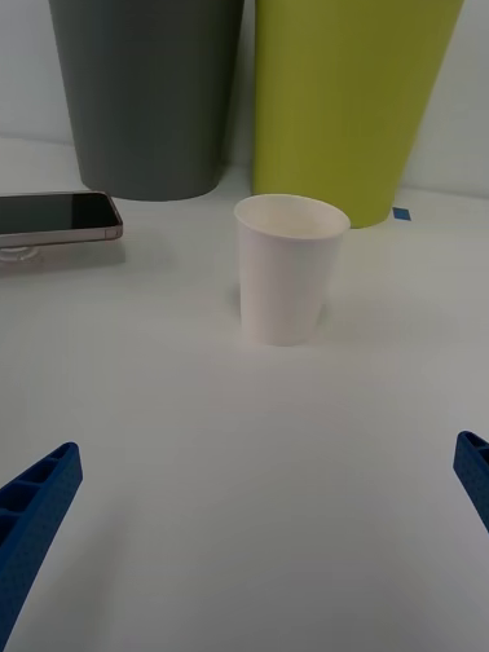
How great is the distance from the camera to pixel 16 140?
0.684 metres

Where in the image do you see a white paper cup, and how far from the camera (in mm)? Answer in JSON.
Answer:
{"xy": [290, 268], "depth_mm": 293}

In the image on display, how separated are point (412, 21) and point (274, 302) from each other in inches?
10.80

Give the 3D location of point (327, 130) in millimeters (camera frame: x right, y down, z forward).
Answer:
(77, -181, 456)

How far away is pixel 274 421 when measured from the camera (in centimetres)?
28.0

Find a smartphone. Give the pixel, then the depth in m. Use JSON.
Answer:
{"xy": [31, 216], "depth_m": 0.383}

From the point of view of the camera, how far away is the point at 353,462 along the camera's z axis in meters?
0.259

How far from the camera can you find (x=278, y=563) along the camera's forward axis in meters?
0.211

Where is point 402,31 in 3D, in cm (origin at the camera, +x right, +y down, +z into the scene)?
(13.0, -24.2, 39.9)

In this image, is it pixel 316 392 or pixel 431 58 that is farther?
pixel 431 58

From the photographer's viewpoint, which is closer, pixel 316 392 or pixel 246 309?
pixel 316 392

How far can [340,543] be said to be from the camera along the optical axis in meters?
0.220

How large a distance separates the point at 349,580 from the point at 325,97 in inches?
15.15

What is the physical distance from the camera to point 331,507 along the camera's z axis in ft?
0.774

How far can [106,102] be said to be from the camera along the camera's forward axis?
1.564ft

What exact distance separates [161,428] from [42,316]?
13.4 cm

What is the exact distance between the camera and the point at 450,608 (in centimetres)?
20.0

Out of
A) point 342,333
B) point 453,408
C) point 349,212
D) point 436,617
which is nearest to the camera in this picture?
point 436,617

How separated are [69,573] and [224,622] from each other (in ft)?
0.207
